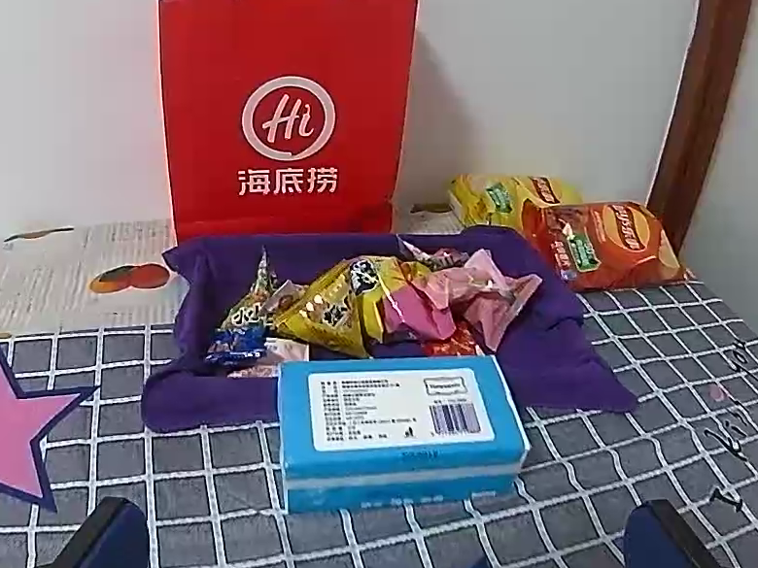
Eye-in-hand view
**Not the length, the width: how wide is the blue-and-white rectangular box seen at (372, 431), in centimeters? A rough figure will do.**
About 10 centimeters.

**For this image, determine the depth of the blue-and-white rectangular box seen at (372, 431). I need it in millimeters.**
About 366 millimeters.

